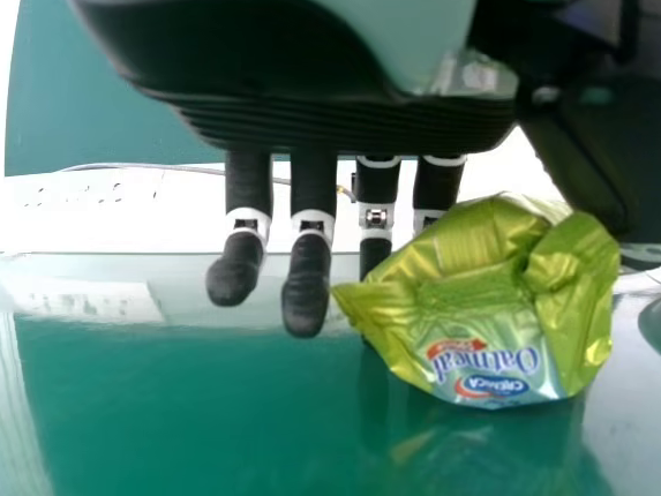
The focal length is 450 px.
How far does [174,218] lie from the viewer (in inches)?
16.47

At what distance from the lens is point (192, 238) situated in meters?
0.409

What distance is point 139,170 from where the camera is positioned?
17.56 inches

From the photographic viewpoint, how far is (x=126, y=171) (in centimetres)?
44.8

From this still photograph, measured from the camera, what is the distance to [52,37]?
435 mm

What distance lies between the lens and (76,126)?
17.98 inches

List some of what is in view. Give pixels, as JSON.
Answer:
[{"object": "biscuit packet", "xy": [486, 310]}]

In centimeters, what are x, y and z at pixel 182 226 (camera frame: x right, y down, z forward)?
(-14.2, -2.0, 41.4)

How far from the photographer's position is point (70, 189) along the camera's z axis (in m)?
0.438

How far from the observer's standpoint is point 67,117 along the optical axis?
1.490ft

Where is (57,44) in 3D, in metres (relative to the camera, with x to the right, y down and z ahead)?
(-0.327, -0.239, 0.436)
